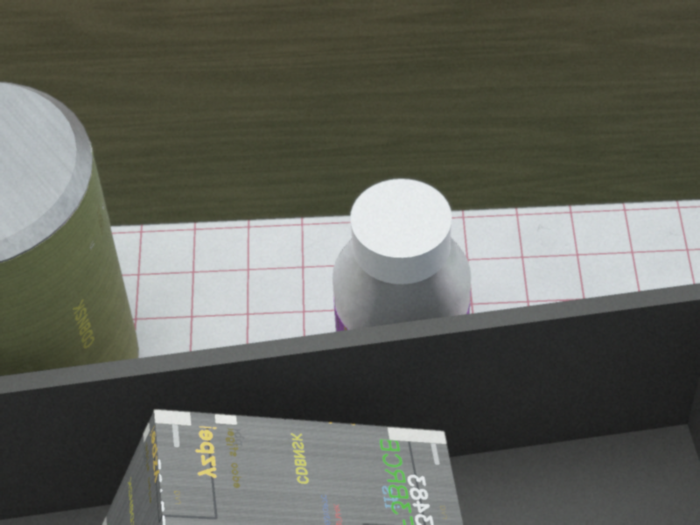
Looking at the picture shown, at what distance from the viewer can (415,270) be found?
0.47 meters

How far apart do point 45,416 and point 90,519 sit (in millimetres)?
57

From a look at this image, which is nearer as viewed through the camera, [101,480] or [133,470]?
[133,470]

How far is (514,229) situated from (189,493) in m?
0.21

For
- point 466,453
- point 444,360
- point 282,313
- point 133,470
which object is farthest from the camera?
point 282,313

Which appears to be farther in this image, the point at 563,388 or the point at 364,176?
the point at 364,176

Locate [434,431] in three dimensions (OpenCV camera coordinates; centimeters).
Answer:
(2.5, 4.9, 46.1)

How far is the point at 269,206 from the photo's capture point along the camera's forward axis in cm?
113.2

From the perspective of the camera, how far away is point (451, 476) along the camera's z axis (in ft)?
1.48

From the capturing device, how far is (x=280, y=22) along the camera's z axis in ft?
3.25

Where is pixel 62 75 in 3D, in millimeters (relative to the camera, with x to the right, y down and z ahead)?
(-185, -120, 1021)

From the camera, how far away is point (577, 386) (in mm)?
502

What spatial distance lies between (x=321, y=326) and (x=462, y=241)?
6.4cm

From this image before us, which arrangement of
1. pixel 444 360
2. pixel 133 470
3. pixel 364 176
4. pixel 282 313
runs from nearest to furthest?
pixel 133 470 → pixel 444 360 → pixel 282 313 → pixel 364 176

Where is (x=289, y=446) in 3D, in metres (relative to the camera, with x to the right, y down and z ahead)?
(-0.017, 0.051, 0.439)

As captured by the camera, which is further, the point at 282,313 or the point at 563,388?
the point at 282,313

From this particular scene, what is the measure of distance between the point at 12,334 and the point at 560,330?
0.540 feet

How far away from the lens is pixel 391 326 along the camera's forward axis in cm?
47.0

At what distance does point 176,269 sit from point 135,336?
0.04 meters

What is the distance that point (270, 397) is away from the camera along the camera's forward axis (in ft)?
1.58

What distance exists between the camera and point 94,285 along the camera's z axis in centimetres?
49.1

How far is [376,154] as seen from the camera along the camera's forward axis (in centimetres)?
109.1

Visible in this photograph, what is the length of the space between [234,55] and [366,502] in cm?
61.3
